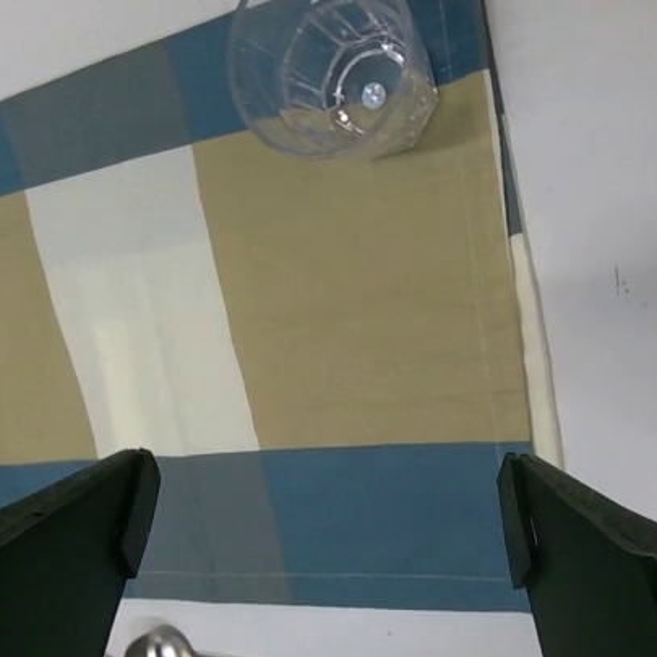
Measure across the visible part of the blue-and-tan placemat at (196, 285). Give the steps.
Real size ~ 36.9 cm
Edges: (171, 37), (228, 600)
Size in the image = sqrt((228 - 171)**2 + (600 - 37)**2) = 566 px
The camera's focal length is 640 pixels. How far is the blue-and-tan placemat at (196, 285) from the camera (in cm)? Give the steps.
Distance from the camera = focal length * real size / size in the image = 640 * 36.9 / 566 = 41.7 cm
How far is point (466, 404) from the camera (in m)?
0.361
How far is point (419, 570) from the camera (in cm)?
39.5
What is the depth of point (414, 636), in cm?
40.8
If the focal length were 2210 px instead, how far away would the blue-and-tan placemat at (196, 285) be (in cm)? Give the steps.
Distance from the camera = focal length * real size / size in the image = 2210 * 36.9 / 566 = 144.1 cm
